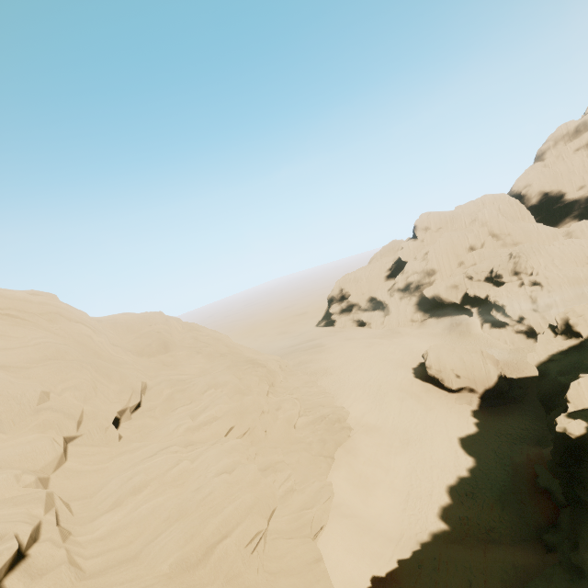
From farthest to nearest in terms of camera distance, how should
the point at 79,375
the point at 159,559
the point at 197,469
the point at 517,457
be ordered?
1. the point at 517,457
2. the point at 79,375
3. the point at 197,469
4. the point at 159,559

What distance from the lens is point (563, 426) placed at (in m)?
16.1

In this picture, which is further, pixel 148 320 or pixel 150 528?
pixel 148 320

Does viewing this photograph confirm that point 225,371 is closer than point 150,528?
No

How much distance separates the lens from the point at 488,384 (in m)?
36.8

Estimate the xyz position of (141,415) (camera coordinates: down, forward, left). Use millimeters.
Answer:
(7673, 18531, 9584)

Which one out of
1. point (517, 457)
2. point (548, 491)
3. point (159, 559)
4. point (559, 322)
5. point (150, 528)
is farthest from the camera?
point (559, 322)

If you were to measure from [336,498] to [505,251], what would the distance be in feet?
229

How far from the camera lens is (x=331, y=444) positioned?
90.2 ft

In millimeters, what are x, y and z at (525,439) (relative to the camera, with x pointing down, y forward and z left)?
(14426, 29125, -22981)

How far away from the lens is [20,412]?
12.6m

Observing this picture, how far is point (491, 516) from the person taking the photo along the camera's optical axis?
2247 centimetres

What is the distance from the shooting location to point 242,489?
42.1ft

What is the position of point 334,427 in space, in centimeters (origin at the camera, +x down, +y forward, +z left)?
(1398, 3075, -428)

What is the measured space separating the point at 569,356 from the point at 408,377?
64.8ft

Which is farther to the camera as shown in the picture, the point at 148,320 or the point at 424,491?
the point at 148,320

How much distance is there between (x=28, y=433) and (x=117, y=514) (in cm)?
524

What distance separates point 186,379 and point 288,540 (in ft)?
42.9

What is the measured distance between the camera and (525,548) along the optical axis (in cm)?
1942

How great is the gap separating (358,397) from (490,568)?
21763mm

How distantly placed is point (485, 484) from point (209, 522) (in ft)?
84.1

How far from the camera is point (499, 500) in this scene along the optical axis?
23.7 meters

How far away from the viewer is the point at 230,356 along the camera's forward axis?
31.1m
